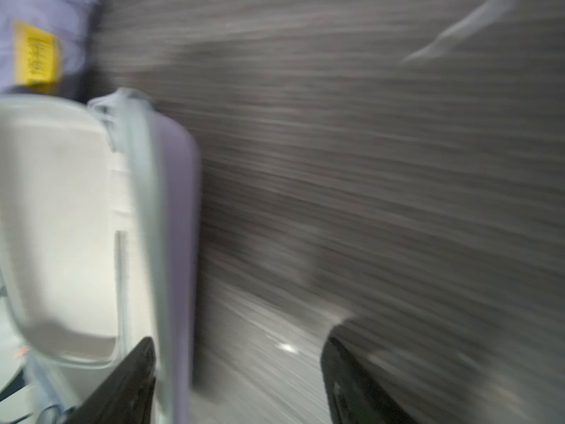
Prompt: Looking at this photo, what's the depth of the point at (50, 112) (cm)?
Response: 11 cm.

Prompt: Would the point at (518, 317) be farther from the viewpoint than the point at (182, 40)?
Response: No.

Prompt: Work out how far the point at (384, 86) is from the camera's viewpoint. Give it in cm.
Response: 7 cm.

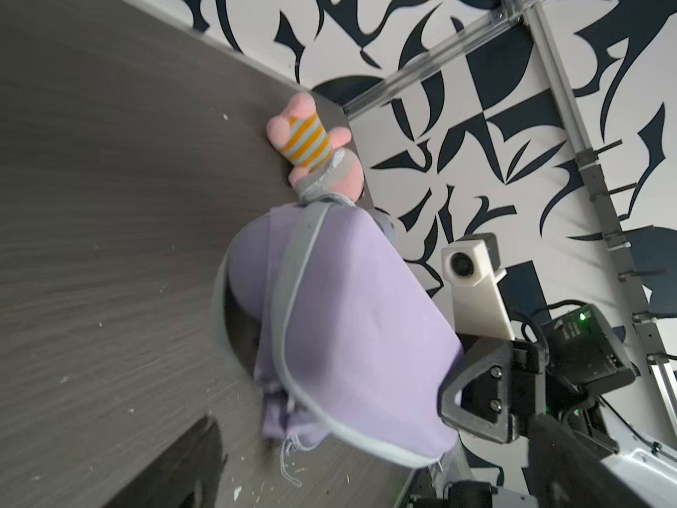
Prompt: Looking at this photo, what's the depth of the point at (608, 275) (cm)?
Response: 62 cm.

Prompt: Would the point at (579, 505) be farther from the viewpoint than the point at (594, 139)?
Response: No.

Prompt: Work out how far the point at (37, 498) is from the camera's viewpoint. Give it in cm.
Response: 24 cm.

